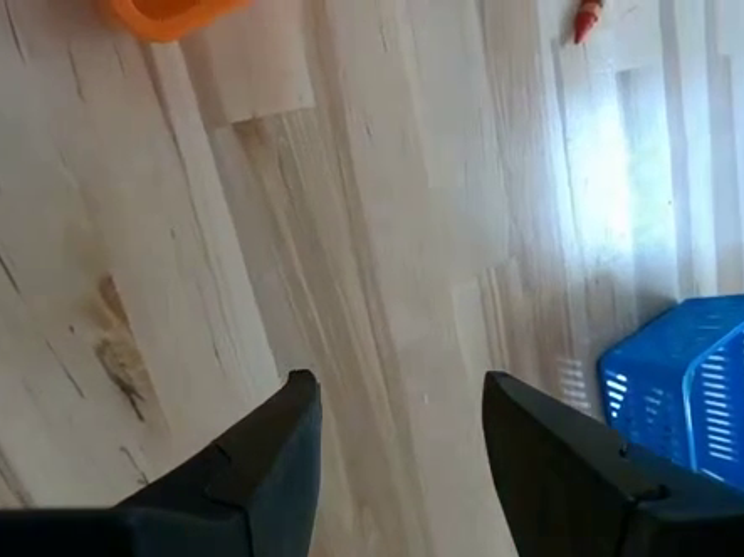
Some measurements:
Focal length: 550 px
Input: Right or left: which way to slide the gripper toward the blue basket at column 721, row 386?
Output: Right
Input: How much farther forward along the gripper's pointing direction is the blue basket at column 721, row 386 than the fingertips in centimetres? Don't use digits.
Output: Twenty-one centimetres
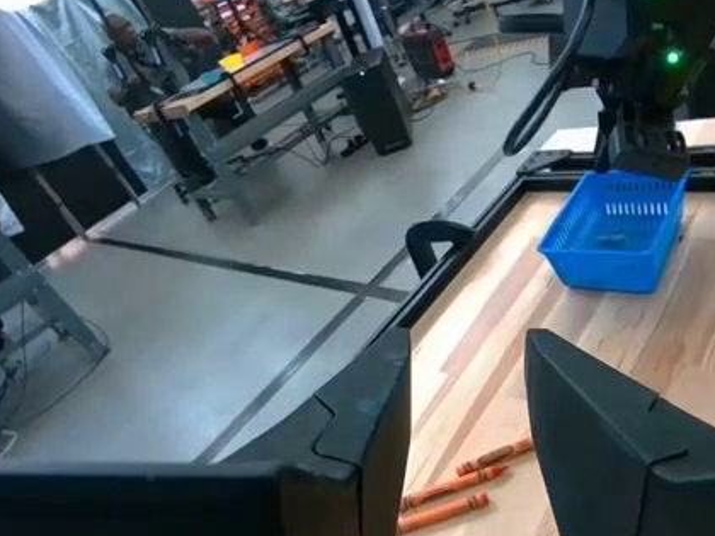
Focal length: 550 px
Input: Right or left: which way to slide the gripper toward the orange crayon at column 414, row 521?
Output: Left
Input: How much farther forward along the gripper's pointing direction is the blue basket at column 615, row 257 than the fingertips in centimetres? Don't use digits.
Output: Thirty-eight centimetres
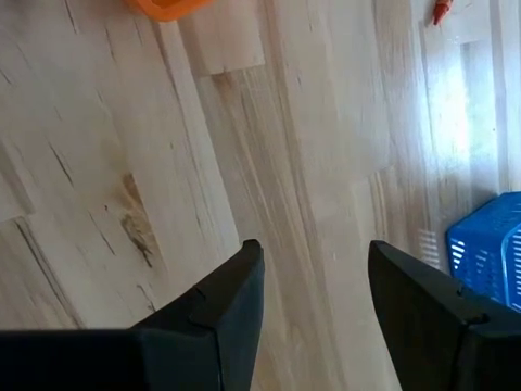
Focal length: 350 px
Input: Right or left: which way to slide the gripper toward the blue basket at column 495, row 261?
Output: Right
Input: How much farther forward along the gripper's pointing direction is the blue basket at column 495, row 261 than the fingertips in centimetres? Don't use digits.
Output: Fourteen centimetres
